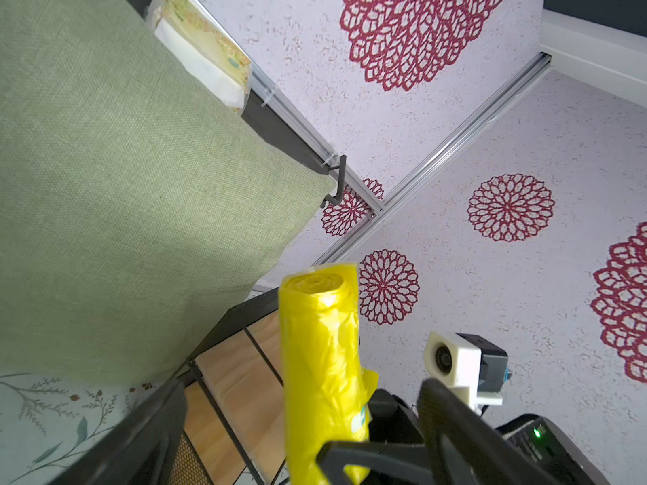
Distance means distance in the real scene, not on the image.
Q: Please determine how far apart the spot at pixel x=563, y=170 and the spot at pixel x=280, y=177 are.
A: 69.0cm
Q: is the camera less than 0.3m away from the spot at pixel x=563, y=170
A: No
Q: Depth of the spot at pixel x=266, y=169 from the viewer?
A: 33.1cm
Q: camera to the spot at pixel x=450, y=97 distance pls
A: 67.5cm
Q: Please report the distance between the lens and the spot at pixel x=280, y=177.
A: 35.4cm
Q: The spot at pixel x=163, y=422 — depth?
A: 8.3cm
